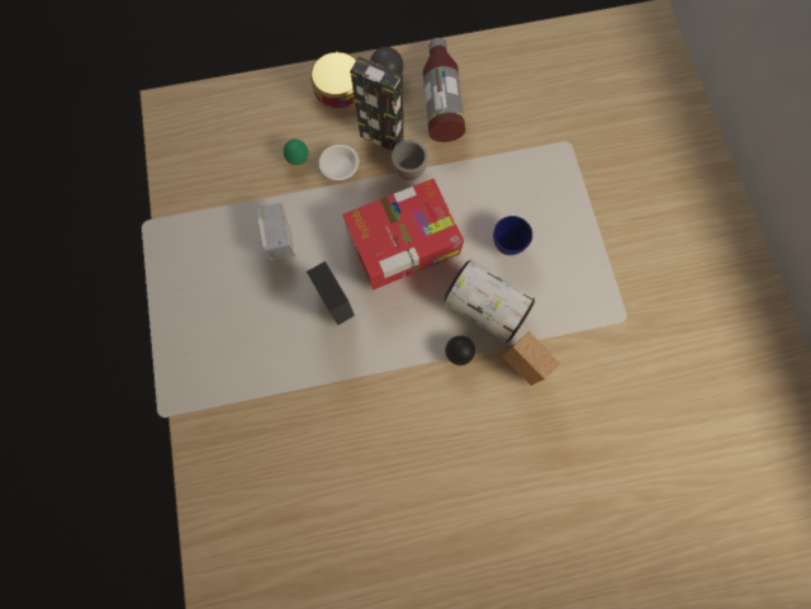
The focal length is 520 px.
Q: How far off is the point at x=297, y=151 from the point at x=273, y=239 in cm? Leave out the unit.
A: 15.0
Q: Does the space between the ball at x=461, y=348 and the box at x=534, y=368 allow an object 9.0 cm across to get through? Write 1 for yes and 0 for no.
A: 0
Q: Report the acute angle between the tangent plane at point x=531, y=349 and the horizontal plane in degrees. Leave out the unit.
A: 0
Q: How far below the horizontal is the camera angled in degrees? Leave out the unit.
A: 75
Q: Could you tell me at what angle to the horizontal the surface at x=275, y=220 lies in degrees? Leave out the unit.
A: 0
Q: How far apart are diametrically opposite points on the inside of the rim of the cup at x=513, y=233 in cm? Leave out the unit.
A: 5.3
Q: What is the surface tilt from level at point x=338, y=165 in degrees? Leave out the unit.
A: 0
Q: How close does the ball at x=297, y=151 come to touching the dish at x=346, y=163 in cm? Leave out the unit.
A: 1.9
